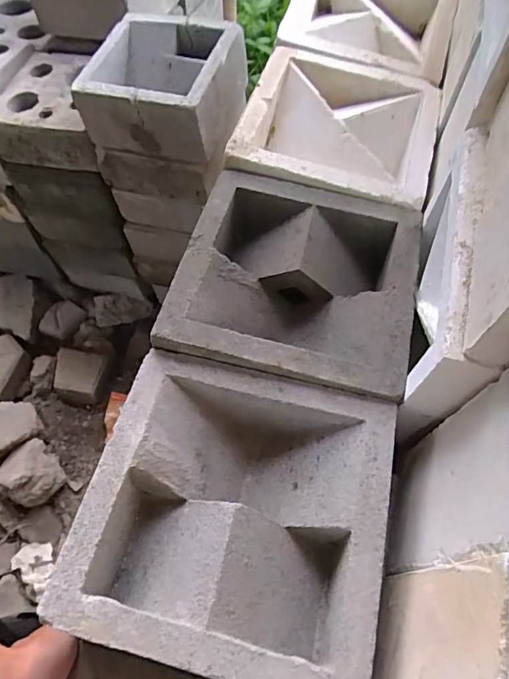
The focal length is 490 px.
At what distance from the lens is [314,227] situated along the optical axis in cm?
45.4

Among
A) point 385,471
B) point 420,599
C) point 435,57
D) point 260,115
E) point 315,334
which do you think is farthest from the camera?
point 435,57

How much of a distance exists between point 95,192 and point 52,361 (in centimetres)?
41.8

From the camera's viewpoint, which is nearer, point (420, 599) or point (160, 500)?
point (420, 599)

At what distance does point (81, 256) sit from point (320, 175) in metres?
0.718

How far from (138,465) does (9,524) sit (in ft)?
2.652

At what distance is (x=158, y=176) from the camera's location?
2.597 ft

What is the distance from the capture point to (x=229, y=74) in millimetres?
751

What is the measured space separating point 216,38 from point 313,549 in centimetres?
73.9

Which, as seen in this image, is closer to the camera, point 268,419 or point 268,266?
point 268,419

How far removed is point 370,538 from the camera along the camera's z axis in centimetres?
32.4

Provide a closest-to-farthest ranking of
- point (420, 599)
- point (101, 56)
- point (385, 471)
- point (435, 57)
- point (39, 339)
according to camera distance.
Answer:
point (420, 599) < point (385, 471) < point (435, 57) < point (101, 56) < point (39, 339)

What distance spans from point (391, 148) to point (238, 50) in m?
0.353

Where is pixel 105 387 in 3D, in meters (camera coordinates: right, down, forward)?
(-0.326, 0.106, 1.071)

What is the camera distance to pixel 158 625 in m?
0.296

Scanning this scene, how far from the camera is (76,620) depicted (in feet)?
0.970

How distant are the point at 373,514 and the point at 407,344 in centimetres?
13.5

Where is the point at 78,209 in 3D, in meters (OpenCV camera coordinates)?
(-0.334, -0.247, 0.920)

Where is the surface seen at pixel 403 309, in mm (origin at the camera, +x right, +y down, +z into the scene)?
(124, -25, 409)

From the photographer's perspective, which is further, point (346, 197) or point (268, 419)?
point (346, 197)

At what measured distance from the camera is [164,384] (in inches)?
15.07

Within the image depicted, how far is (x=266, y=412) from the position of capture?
391mm

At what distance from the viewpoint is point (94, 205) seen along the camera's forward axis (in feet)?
2.961
